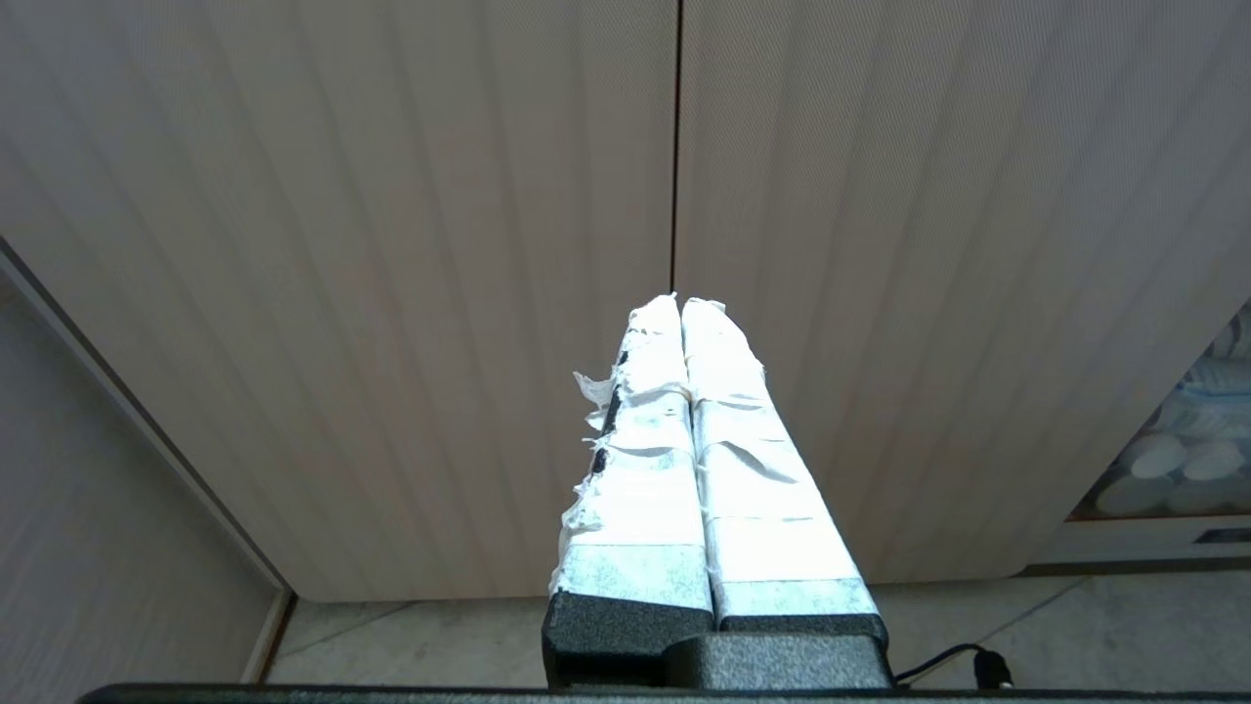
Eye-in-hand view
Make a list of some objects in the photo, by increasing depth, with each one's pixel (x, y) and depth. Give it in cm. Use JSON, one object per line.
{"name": "white plastic cup", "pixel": [1157, 455], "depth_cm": 68.0}
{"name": "white plastic cup", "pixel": [1208, 460], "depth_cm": 68.5}
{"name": "white plastic cup", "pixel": [1188, 498], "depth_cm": 72.7}
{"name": "white plastic cup", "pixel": [1129, 495], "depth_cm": 72.9}

